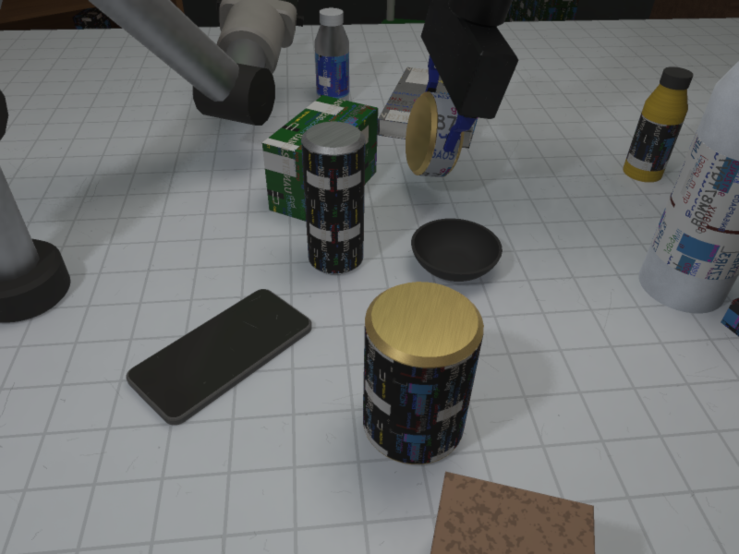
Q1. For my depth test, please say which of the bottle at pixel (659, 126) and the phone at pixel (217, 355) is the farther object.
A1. the bottle

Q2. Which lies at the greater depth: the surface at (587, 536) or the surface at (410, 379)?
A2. the surface at (410, 379)

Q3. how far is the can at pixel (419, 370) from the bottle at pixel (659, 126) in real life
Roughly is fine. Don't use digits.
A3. forty-eight centimetres

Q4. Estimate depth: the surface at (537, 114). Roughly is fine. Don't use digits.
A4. eighty-four centimetres

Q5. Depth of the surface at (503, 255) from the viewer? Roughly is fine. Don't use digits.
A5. sixty centimetres

